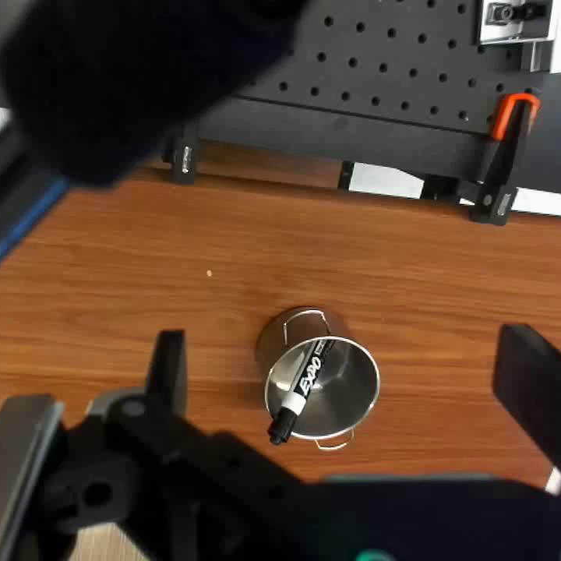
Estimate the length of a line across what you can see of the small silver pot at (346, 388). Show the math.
Real size: about 11.6 cm
Edge pixels: (266, 326), (361, 421)
Size in pixels = sqrt((361 - 266)^2 + (421 - 326)^2) = 134 px
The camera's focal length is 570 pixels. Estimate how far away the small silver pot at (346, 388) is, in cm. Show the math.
Depth = focal length * real size / size in pixels = 570 * 11.6 / 134 = 49.3 cm
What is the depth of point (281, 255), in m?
0.493
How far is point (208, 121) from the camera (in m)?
0.453
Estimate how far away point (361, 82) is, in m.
0.456
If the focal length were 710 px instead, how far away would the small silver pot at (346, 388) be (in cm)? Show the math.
Depth = focal length * real size / size in pixels = 710 * 11.6 / 134 = 61.5 cm
